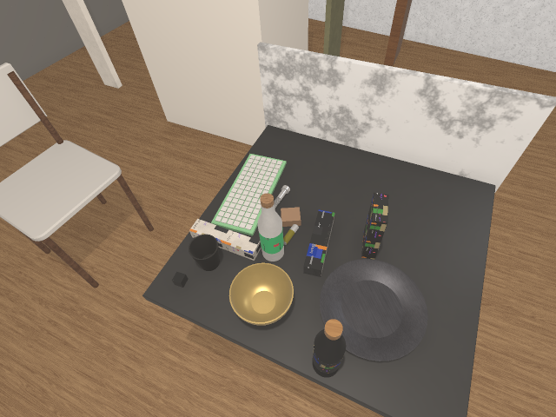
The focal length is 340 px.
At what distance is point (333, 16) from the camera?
6.694 feet

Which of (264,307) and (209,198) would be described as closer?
(264,307)

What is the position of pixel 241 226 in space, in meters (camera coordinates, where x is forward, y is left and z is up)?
(0.976, 0.105, -0.051)

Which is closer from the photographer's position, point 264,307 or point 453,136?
point 264,307

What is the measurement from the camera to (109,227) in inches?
74.31

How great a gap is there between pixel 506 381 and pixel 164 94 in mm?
2325

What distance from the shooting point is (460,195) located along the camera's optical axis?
40.28 inches

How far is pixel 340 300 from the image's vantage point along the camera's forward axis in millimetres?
841

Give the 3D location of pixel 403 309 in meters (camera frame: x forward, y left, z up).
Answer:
(0.818, -0.299, -0.241)

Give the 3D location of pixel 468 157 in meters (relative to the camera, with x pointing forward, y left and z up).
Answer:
(1.011, -0.561, 0.150)

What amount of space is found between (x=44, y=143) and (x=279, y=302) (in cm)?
230.0

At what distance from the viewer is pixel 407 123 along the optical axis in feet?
3.330

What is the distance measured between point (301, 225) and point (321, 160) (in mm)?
272

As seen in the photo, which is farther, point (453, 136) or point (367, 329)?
point (453, 136)

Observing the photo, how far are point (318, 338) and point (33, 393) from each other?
1.402 metres

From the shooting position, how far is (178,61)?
195.5cm

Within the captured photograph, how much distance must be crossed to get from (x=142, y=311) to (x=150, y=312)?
4.2 centimetres

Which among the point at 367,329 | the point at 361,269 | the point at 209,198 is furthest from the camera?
the point at 209,198

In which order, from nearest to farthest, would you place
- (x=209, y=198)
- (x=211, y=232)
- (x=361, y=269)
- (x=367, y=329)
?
(x=367, y=329) < (x=361, y=269) < (x=211, y=232) < (x=209, y=198)

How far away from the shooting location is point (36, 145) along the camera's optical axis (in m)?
2.344

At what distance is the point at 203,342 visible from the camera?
4.860 ft

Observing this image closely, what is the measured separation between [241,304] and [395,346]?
365 millimetres

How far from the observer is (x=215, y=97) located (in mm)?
2047
